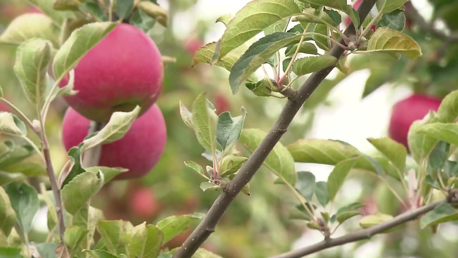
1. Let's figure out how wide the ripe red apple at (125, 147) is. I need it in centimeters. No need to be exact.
8 cm
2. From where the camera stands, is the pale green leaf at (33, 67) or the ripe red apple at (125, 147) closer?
the pale green leaf
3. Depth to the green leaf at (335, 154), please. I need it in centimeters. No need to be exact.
65 cm
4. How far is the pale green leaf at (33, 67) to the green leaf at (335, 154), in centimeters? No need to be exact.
22 cm
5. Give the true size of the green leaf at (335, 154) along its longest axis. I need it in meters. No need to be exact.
0.08 m
